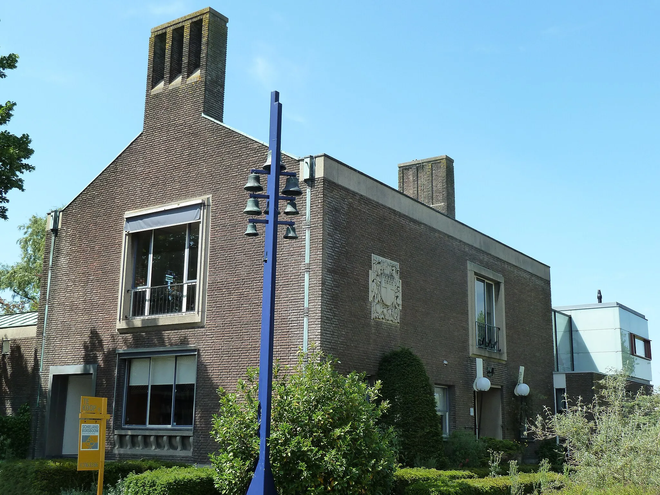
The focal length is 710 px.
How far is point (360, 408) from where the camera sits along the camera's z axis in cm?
1299

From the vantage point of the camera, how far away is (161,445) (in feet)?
60.3

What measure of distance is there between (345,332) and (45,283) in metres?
10.5

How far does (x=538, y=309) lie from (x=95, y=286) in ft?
55.9

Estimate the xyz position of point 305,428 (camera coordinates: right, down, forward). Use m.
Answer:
(-0.44, 3.23, 12.64)

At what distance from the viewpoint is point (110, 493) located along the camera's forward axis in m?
13.9

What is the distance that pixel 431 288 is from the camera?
2133cm

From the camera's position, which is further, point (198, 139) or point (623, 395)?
point (198, 139)

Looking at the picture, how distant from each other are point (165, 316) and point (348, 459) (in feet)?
27.2

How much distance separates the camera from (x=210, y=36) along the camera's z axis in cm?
2072

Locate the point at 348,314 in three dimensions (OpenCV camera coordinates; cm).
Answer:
(47, 167, 1761)

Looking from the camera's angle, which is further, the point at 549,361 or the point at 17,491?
the point at 549,361

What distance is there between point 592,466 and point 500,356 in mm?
11242

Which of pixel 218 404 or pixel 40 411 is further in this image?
pixel 40 411

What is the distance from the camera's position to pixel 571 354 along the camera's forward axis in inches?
1247

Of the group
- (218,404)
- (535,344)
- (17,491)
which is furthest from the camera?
(535,344)

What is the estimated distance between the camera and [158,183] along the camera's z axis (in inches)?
806

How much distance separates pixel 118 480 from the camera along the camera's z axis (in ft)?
49.3

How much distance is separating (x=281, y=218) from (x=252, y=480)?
27.2ft

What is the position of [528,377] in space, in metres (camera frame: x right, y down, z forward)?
(7.48, 4.89, 26.72)

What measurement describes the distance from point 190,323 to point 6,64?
29.3 feet

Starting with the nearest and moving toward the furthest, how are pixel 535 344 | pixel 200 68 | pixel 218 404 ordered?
1. pixel 218 404
2. pixel 200 68
3. pixel 535 344

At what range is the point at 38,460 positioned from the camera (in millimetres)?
15516
